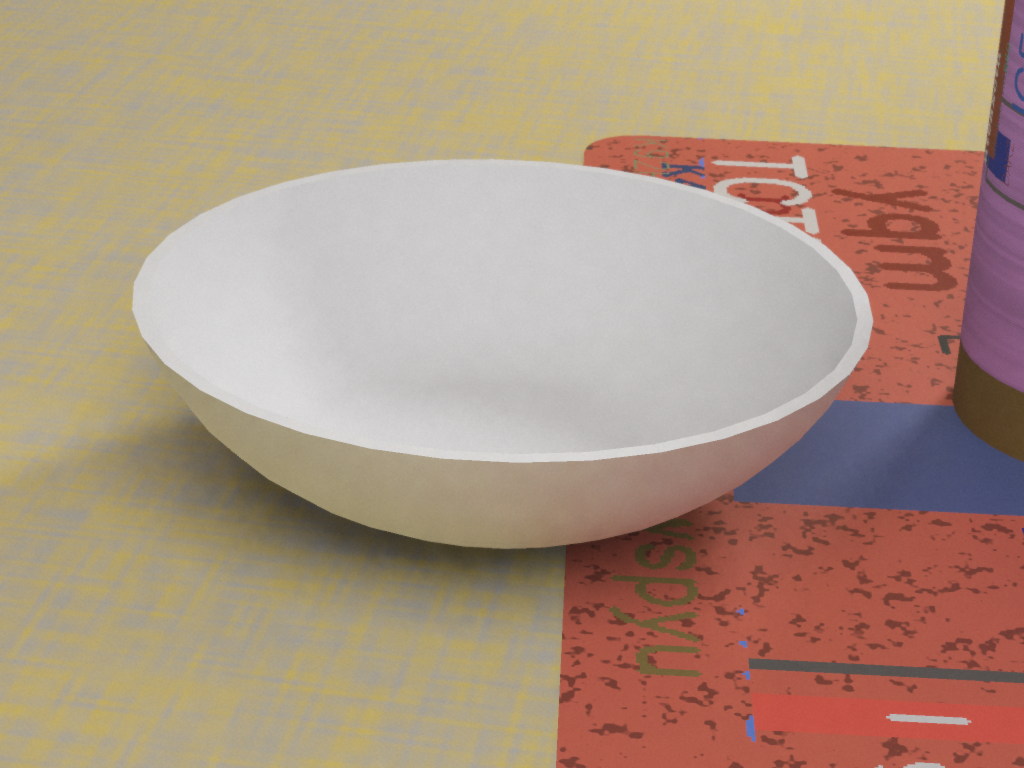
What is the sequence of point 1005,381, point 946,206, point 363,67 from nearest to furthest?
point 1005,381 < point 946,206 < point 363,67

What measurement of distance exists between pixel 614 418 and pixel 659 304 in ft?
0.110

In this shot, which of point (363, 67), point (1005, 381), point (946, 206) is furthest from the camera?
point (363, 67)

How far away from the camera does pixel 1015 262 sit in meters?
0.448

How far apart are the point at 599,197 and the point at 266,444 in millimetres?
132

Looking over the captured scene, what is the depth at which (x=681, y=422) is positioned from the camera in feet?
1.508

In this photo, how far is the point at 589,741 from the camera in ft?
1.204

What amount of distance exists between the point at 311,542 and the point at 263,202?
87mm

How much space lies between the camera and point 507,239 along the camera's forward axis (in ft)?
1.624

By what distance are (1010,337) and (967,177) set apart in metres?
0.161

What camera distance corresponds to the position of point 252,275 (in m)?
0.469

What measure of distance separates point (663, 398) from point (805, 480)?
3.7 centimetres

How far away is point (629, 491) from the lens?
383 millimetres

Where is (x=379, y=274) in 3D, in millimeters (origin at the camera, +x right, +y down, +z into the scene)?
(-29, -24, 487)

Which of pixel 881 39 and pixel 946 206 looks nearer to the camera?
pixel 946 206

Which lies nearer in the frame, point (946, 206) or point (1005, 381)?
point (1005, 381)

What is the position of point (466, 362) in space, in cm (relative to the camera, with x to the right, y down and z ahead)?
(-1.0, -0.5, 48.3)

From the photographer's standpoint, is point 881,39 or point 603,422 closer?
point 603,422

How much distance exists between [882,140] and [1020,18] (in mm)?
197

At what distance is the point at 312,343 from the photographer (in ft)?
1.548

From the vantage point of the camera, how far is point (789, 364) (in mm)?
449

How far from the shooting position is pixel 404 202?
49.2cm

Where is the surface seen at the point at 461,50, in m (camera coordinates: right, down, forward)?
(-0.015, -0.102, 0.691)
